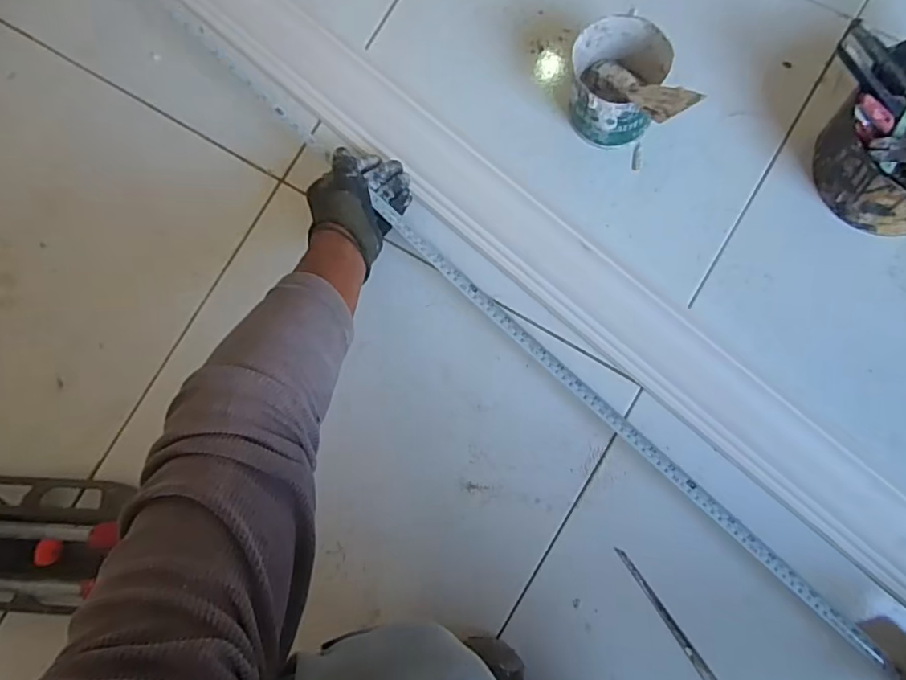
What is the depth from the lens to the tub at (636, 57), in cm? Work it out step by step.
Opposite edges: (619, 14), (619, 146)
True span across the view ≈ 14.6 cm
Apparent span = 146 − 14 = 132 px
Focal length ≈ 550 px
Depth = focal length × true span / apparent span = 550 × 14.6 / 132 = 60.8 cm
